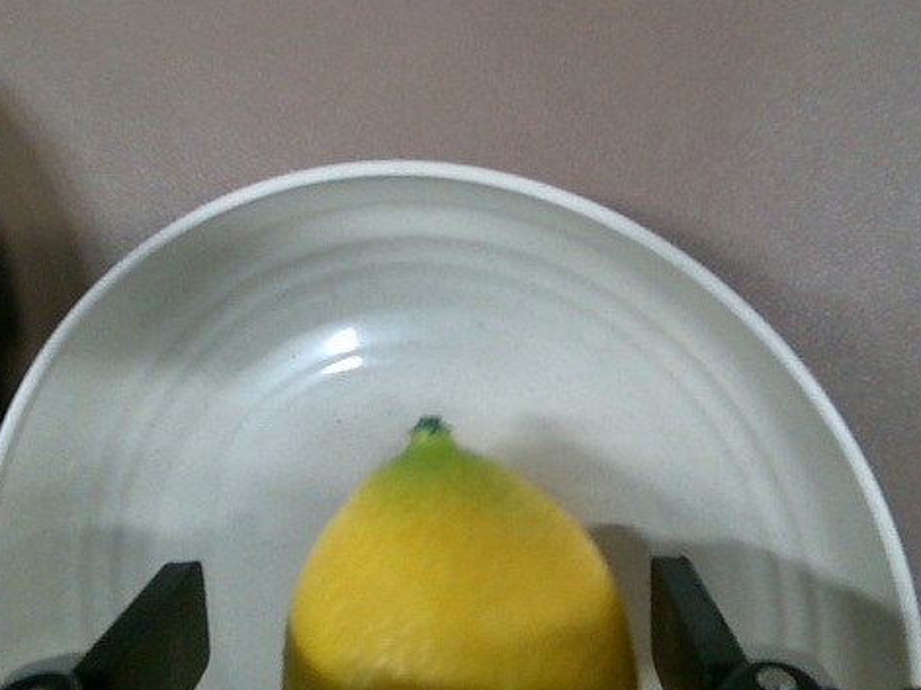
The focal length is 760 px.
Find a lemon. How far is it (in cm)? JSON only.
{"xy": [460, 624], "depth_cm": 11.6}
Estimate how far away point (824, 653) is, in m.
0.143
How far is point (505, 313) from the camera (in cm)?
15.9
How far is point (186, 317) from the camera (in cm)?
16.9
